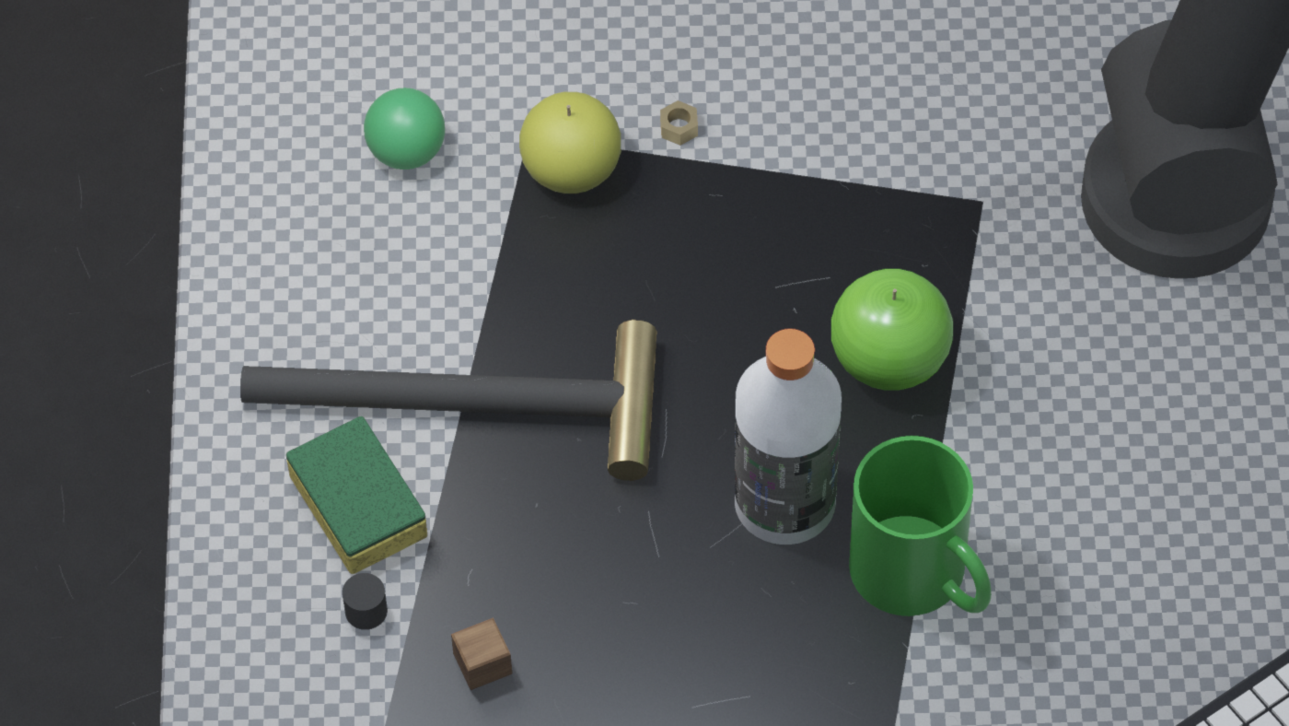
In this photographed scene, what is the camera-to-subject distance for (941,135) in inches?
113.81

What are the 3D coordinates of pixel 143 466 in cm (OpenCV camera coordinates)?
(-44.6, 9.2, 366.5)

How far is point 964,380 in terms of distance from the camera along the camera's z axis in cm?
278.3

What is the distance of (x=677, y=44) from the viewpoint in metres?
2.94

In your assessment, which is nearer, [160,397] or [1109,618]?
[1109,618]

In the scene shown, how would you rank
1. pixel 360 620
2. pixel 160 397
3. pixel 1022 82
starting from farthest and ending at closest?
1. pixel 160 397
2. pixel 1022 82
3. pixel 360 620

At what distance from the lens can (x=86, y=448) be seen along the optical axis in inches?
144.71

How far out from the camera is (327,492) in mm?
2707

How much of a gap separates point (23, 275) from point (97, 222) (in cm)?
8.6

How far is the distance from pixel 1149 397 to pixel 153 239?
1.30 m

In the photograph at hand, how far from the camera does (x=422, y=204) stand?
2.87 metres

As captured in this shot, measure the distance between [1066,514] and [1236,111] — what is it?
288 millimetres

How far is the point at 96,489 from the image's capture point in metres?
3.65

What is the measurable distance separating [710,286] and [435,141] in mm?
216

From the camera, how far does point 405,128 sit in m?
2.84

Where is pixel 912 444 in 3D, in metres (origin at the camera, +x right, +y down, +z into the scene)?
(0.172, 0.052, 2.644)

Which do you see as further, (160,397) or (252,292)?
(160,397)
